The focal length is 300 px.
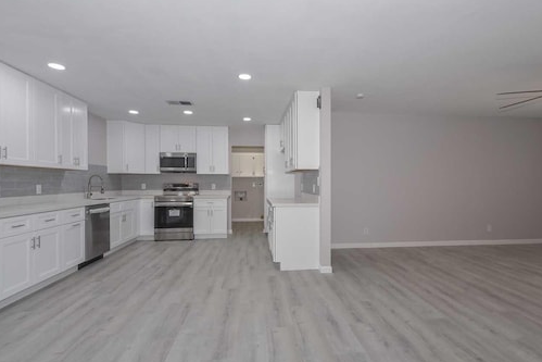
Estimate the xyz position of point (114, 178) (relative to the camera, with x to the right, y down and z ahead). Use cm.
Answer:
(-332, -5, 646)

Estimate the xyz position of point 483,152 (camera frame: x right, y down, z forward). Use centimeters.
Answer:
(419, -56, 561)

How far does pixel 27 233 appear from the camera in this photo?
315cm

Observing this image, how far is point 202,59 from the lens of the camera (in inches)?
121

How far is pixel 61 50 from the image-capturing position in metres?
2.94

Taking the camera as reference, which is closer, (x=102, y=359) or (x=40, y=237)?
(x=102, y=359)

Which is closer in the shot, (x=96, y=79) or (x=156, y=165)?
(x=96, y=79)

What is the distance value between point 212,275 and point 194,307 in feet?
3.20

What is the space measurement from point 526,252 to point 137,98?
22.7 feet

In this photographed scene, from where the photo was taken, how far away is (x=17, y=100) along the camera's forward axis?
11.3 ft

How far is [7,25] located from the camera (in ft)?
8.21

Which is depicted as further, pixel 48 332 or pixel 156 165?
pixel 156 165

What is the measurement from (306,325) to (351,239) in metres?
3.16

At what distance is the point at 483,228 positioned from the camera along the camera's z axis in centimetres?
560

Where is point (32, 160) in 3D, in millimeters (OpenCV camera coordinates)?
(-2841, -246, 3656)

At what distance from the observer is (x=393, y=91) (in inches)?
164

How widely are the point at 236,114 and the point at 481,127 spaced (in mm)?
4795

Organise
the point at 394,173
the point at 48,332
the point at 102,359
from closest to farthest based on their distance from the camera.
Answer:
1. the point at 102,359
2. the point at 48,332
3. the point at 394,173

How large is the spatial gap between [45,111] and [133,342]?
3.22 meters

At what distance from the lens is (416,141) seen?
5.54 metres

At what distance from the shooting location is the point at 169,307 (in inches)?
115

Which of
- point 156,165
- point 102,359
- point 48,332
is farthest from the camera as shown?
point 156,165

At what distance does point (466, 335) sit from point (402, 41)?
2541 mm
